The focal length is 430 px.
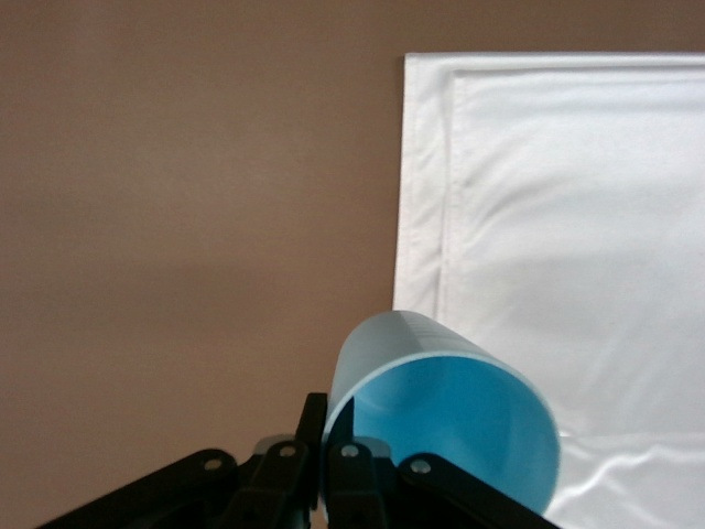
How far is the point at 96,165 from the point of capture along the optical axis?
40.7 cm

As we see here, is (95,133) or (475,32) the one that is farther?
(95,133)

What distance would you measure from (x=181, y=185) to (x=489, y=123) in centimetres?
29.4

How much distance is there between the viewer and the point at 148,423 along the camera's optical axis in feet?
1.499

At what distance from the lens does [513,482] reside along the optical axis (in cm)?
15.5

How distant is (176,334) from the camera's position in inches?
17.21

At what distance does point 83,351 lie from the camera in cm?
44.4

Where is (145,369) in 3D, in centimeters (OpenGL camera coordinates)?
(-22.1, -10.5, -44.5)

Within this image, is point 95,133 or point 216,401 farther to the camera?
point 216,401

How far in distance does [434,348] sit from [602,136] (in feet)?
1.133

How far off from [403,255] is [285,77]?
0.196 m

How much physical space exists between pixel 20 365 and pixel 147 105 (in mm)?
307

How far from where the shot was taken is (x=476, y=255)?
1.333 feet

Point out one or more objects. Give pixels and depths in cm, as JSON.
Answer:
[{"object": "cup", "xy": [441, 408], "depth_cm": 20.6}]

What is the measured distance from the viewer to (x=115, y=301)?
1.420 feet

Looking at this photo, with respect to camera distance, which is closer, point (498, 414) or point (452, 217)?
point (498, 414)

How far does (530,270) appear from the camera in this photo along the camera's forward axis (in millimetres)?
408

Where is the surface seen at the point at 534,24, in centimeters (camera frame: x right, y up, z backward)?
(15.6, 21.3, -36.9)
